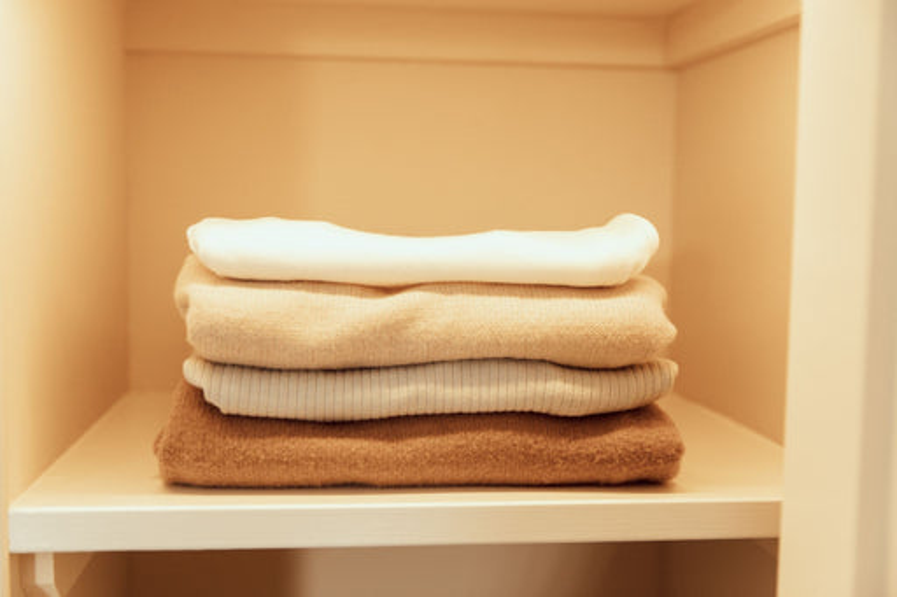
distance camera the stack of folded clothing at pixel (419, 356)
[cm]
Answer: 95.6
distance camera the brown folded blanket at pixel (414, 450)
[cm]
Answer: 96.1
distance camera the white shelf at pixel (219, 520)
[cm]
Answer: 91.6
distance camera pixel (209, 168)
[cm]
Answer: 127.4
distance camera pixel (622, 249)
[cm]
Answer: 98.5
